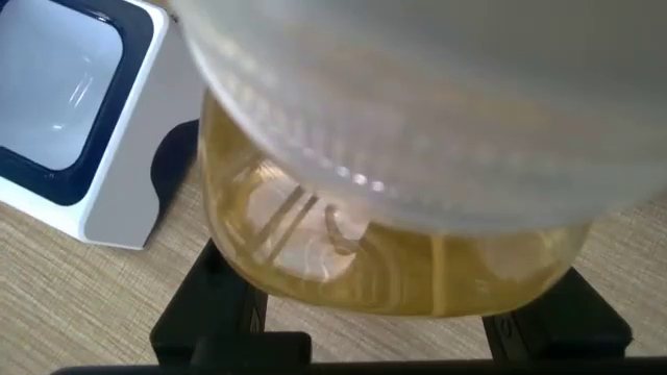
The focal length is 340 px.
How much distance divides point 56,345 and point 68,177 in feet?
0.361

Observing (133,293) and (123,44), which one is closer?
(123,44)

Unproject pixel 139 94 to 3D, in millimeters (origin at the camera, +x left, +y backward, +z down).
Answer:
(80, -140, -38)

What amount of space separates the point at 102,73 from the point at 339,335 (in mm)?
166

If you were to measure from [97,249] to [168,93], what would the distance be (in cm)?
10.7

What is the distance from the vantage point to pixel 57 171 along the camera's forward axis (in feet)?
0.466

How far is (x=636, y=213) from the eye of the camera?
0.599ft

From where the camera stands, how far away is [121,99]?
5.54 inches

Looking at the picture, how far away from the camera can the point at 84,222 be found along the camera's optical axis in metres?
0.141

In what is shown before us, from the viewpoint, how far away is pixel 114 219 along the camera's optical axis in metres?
0.155

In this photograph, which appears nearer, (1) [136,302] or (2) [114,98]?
(2) [114,98]

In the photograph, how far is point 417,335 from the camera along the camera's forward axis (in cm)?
17.8

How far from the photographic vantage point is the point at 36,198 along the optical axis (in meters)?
0.142

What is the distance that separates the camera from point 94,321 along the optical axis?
0.616 ft

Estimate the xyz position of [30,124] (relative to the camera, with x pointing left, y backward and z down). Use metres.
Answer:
(0.130, -0.146, -0.027)

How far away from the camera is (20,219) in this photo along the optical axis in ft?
0.661

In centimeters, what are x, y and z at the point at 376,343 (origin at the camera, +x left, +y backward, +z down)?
(-2.3, -17.8, 8.2)

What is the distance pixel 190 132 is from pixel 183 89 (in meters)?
0.026

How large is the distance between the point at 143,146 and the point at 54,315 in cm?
11.9

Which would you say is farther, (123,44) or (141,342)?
(141,342)

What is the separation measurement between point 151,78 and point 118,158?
1.44 inches
